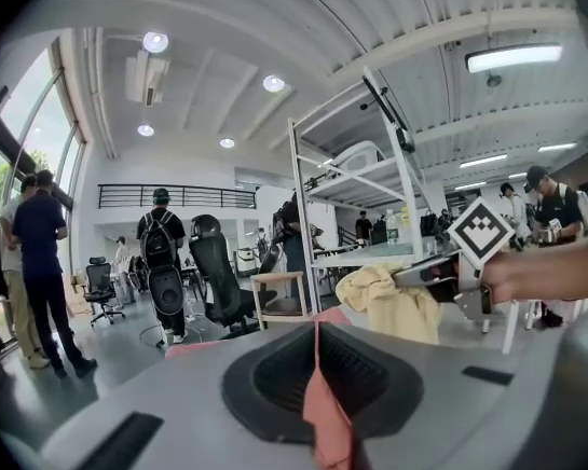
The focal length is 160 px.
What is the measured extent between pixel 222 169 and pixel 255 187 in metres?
1.77

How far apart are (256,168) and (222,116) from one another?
9.069 feet

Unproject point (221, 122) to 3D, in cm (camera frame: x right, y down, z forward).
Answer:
(-284.2, -428.4, 537.7)

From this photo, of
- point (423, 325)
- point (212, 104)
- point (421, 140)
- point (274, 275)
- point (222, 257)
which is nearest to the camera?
point (423, 325)

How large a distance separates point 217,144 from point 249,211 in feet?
10.58

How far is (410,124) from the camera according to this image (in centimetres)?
204.4

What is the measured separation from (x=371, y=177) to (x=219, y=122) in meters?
6.94

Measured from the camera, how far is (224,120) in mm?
5364

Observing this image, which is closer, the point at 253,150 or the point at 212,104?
the point at 212,104

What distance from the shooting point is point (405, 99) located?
1.55m

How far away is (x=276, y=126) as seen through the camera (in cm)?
607.5

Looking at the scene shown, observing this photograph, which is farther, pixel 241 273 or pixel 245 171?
pixel 245 171

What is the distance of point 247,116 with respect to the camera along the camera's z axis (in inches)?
211.89

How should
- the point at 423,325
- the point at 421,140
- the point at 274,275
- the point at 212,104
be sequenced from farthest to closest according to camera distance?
the point at 212,104
the point at 421,140
the point at 274,275
the point at 423,325

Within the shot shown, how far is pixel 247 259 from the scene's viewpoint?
234.45 inches

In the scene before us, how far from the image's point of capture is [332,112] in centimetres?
79.9

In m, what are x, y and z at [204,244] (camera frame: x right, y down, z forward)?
(-0.669, 0.065, 1.156)

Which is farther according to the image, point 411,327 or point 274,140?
point 274,140

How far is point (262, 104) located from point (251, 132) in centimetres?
157.0

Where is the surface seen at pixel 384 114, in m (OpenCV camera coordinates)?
(0.385, -0.542, 0.561)

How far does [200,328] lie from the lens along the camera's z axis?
6.105 feet

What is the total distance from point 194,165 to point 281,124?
3748 mm

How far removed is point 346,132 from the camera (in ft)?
3.18
